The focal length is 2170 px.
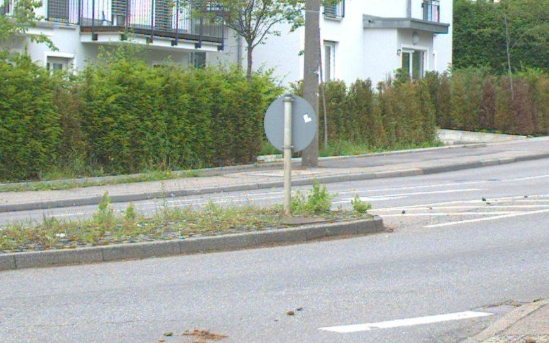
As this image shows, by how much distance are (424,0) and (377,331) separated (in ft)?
172

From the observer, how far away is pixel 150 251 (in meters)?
18.8

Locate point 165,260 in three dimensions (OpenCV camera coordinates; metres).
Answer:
(-0.94, 0.76, 18.83)

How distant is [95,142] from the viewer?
117 feet

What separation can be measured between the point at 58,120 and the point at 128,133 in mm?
1904

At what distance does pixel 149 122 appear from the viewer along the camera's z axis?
121 ft

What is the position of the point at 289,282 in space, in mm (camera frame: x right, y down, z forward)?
(119, 858, 16924)

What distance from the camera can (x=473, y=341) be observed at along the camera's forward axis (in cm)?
1352

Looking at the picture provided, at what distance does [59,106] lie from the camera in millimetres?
34652

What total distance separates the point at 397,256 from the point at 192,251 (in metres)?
1.86

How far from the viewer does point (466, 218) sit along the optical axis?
24648 mm

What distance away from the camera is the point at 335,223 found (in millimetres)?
21789

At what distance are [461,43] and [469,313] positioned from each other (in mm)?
54291

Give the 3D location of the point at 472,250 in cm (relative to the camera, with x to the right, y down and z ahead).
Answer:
(183, 73, 2010)

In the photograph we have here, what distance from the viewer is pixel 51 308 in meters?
15.1

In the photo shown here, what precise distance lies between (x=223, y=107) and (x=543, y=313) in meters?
24.9

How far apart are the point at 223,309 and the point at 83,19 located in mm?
34221

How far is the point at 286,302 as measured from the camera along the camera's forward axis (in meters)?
15.5
